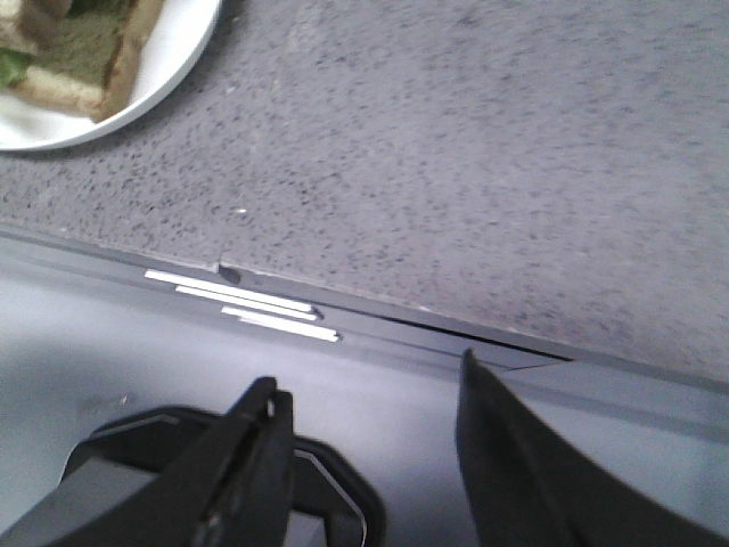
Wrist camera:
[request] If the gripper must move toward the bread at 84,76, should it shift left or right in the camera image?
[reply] Left
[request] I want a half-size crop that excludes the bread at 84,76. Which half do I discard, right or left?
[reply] Left
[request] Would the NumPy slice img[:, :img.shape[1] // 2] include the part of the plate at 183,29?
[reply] Yes
